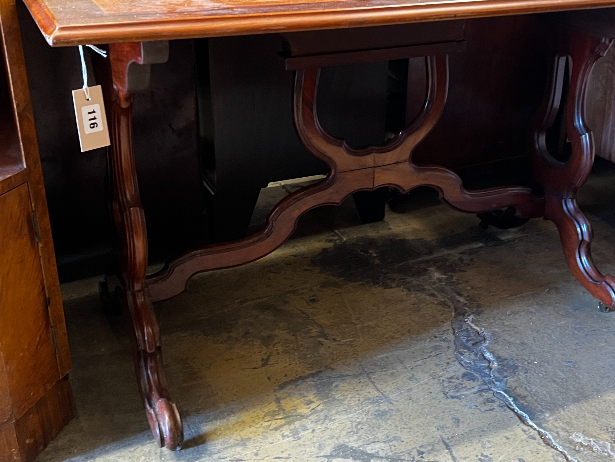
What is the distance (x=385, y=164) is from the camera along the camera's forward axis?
5.98 feet

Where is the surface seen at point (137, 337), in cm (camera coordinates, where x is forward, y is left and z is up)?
(161, 35, -22)

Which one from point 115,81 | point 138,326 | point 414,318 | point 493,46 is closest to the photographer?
point 115,81

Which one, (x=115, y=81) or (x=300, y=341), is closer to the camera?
(x=115, y=81)

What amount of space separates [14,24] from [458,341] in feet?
3.83

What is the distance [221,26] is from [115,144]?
47 centimetres

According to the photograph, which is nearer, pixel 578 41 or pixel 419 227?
pixel 578 41

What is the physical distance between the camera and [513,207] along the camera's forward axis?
2197 mm

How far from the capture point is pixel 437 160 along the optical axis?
240cm

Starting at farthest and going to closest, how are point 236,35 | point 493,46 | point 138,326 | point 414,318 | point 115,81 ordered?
point 493,46, point 414,318, point 138,326, point 115,81, point 236,35

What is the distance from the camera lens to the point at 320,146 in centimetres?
173

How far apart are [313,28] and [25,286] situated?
696 mm

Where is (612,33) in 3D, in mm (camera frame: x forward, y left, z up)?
(1709, -698, 451)

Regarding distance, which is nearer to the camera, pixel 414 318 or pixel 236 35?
pixel 236 35

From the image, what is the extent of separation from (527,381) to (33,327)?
3.36 ft

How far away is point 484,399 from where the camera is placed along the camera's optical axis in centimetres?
163

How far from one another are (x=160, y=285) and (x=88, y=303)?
0.36m

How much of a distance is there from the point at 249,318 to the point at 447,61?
0.79 metres

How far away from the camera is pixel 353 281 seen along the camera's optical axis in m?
2.08

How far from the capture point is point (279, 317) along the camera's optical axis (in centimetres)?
192

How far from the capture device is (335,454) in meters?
1.50

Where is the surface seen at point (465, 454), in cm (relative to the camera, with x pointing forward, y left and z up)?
(150, -31, -43)

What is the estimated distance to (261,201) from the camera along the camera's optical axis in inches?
99.4
